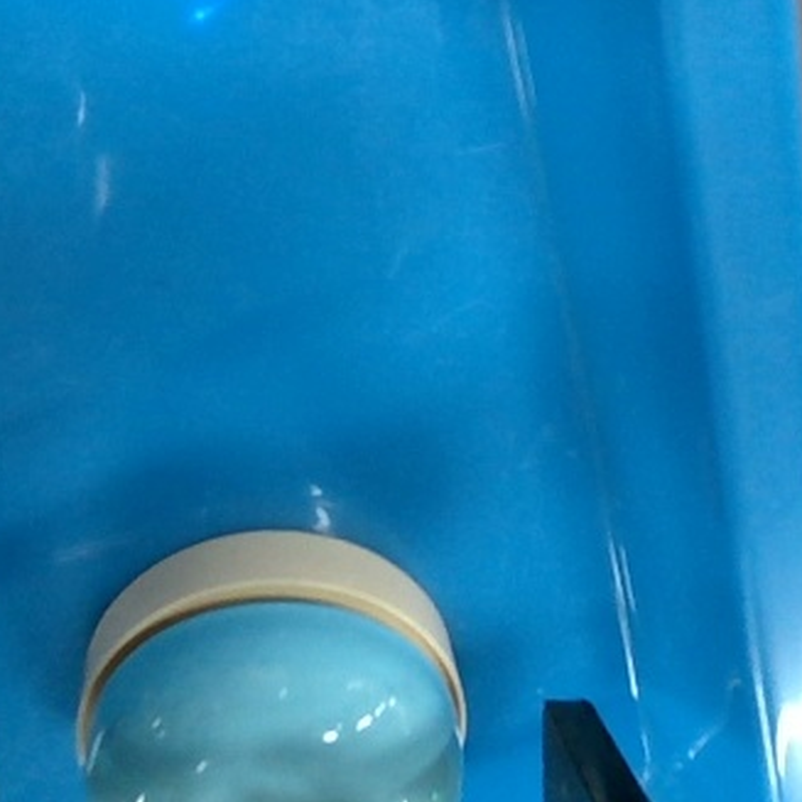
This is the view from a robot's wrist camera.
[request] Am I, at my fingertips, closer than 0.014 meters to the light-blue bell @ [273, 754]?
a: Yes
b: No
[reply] b: No
